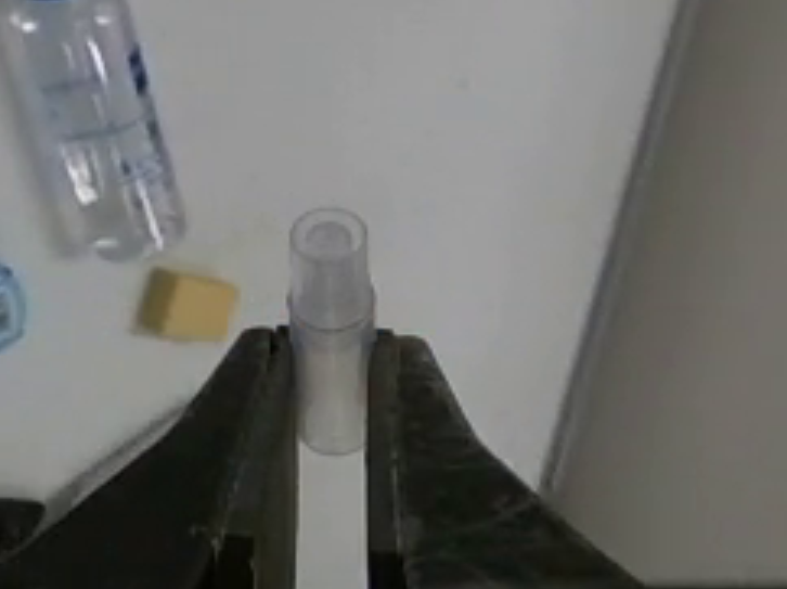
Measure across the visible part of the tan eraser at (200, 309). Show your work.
Real size ≈ 3.4 cm
Edge pixels: (144, 299), (233, 316)
Apparent size = √((233 - 144)² + (316 - 299)²) = 91 px
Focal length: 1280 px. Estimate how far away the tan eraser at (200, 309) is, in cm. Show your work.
Depth = focal length · real size / apparent size = 1280 · 3.4 / 91 = 47.8 cm
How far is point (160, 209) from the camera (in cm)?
39.8
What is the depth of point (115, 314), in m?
0.434
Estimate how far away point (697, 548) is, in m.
0.754
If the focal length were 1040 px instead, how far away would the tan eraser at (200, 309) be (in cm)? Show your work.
Depth = focal length · real size / apparent size = 1040 · 3.4 / 91 = 38.9 cm
